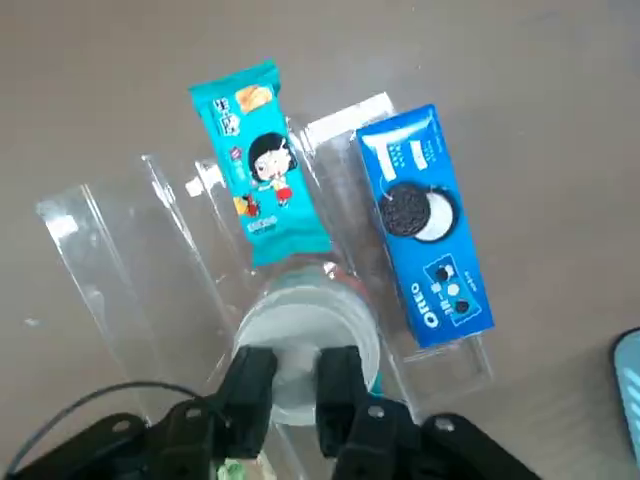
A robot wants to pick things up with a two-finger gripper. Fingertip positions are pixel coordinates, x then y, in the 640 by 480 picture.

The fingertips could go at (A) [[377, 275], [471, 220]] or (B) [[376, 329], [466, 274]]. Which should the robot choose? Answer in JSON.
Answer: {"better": "A", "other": "finger_hits_object"}

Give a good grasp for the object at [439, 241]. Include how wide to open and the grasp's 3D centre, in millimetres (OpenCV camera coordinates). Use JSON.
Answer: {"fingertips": [[370, 256], [464, 200]], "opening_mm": 88, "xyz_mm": [77, -13, 317]}

